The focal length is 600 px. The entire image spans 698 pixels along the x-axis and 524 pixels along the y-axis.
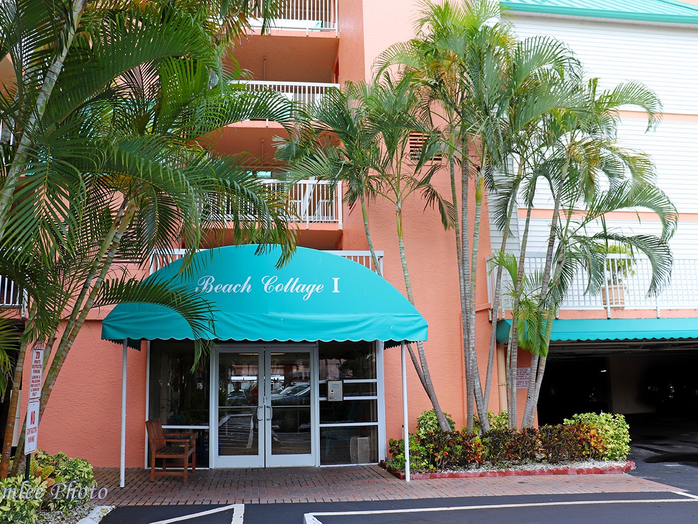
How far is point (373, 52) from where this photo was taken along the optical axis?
13106mm

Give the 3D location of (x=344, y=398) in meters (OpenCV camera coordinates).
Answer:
(-0.09, 2.65, 11.68)

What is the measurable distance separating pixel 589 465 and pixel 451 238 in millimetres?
4990

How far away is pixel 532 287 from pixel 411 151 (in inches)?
148

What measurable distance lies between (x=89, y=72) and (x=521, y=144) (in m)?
7.85

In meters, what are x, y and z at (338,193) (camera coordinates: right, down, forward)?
(-0.24, -1.62, 14.25)

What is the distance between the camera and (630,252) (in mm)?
12396

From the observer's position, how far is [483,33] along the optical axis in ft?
33.5

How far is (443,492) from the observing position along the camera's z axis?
9.11m

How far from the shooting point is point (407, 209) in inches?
495

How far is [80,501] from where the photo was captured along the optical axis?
743 centimetres

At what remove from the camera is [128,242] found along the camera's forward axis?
8077mm

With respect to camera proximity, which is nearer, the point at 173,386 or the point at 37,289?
the point at 37,289

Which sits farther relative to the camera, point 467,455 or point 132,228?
point 467,455

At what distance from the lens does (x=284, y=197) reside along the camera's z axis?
7.66 m

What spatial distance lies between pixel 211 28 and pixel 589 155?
278 inches

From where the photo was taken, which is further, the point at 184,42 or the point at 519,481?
the point at 519,481

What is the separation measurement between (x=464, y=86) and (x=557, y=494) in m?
6.76

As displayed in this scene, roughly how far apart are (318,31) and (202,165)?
10.7 m

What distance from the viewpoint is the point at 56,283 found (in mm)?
6816

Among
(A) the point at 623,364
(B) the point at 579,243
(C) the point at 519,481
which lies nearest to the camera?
(C) the point at 519,481

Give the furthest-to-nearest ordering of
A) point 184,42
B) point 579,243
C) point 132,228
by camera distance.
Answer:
1. point 579,243
2. point 132,228
3. point 184,42

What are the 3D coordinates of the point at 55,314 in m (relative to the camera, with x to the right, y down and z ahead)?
(-3.38, 0.60, 6.82)
